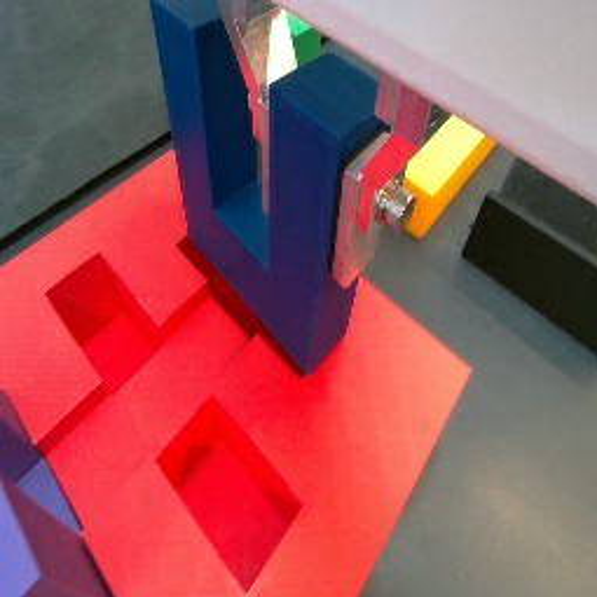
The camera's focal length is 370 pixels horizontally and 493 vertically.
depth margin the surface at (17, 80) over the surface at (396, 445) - 4.8 in.
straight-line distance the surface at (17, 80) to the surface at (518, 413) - 16.5 in.
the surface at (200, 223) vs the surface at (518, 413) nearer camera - The surface at (200, 223).
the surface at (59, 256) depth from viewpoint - 8.5 in.
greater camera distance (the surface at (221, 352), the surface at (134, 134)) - The surface at (134, 134).
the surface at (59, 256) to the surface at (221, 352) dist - 4.3 in.
